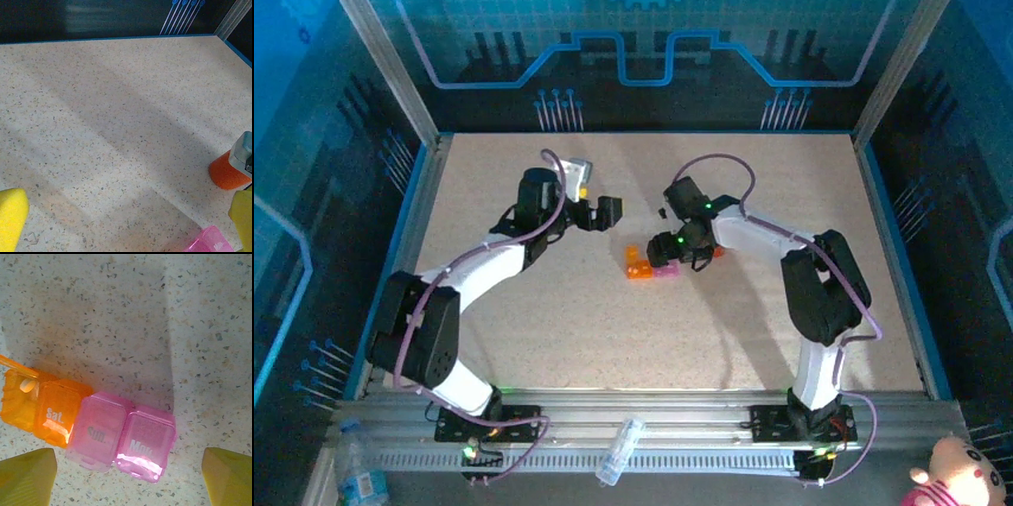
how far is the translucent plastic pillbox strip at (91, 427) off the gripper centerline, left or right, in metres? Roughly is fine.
0.02 m left or so.
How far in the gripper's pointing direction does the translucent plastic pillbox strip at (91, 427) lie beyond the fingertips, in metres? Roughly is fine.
Still 0.03 m.
